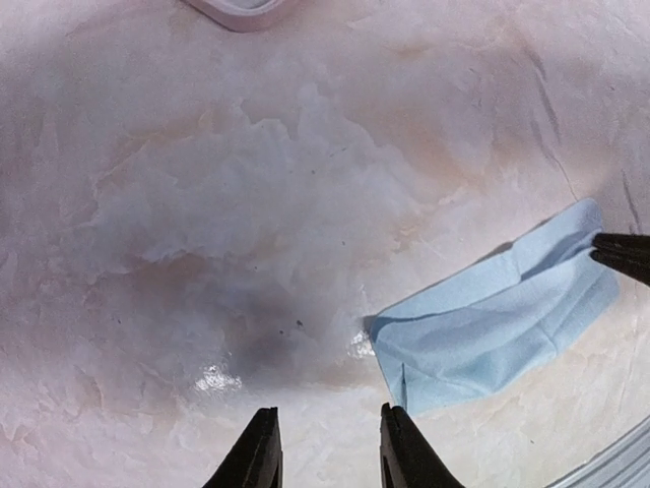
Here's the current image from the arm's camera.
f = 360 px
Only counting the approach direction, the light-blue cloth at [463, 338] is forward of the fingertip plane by 4.6 centimeters.
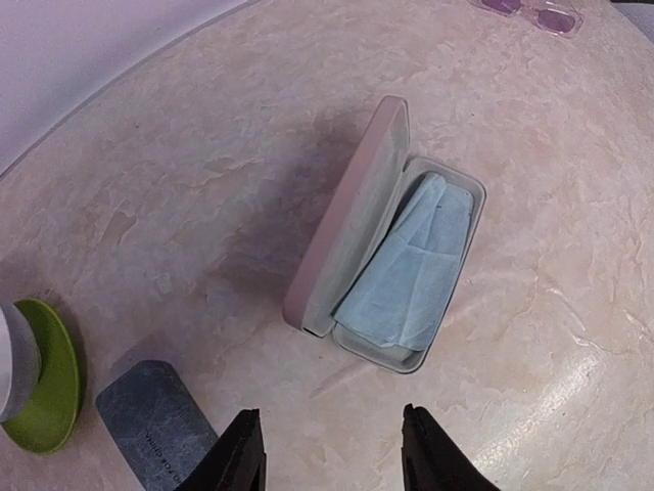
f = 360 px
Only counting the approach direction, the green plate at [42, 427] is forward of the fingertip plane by 7.6 centimeters.
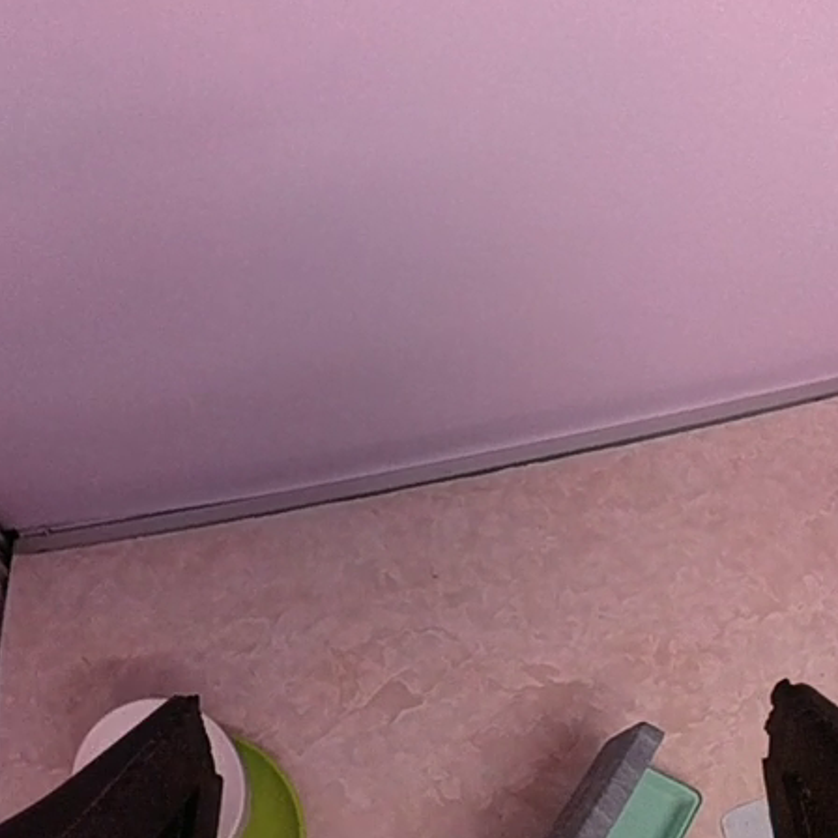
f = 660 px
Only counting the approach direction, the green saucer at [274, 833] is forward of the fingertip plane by 13.9 centimeters.
